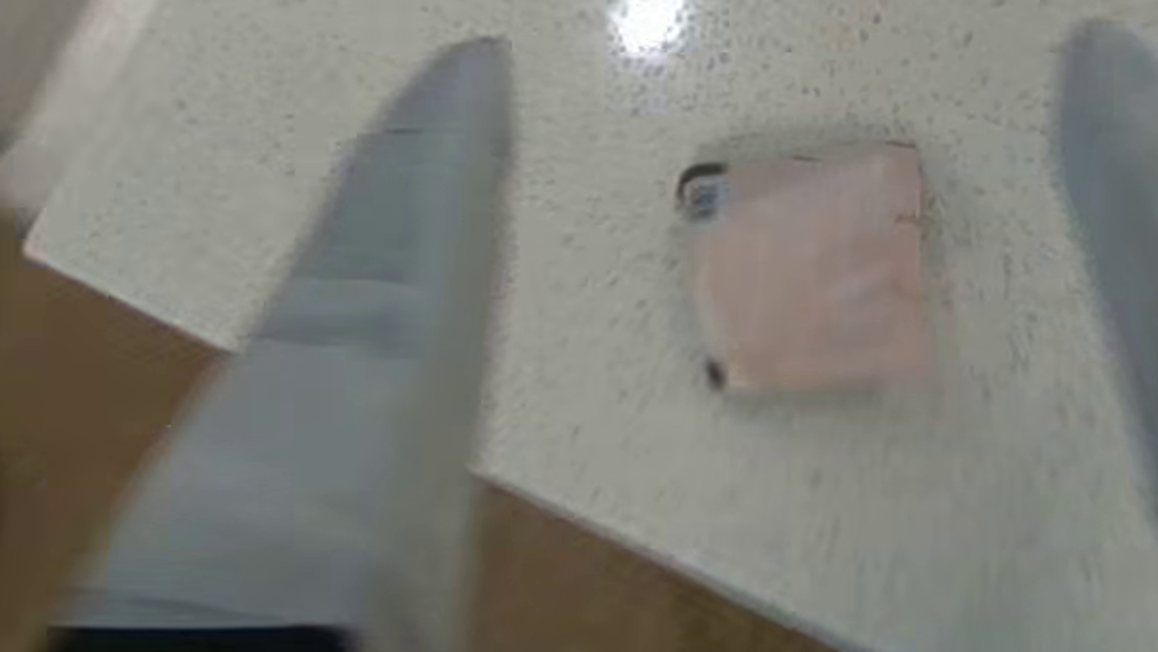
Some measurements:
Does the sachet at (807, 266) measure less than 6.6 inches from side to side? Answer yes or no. Yes.
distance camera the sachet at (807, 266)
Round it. 0.41 metres.
